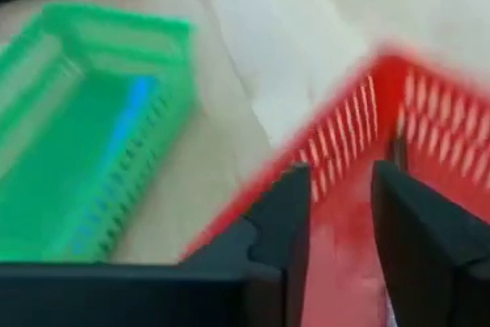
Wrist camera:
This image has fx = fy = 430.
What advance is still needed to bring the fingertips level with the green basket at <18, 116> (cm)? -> 13.9
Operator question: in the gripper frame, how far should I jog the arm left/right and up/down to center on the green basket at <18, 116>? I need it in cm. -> 17.7 left and 4.1 down
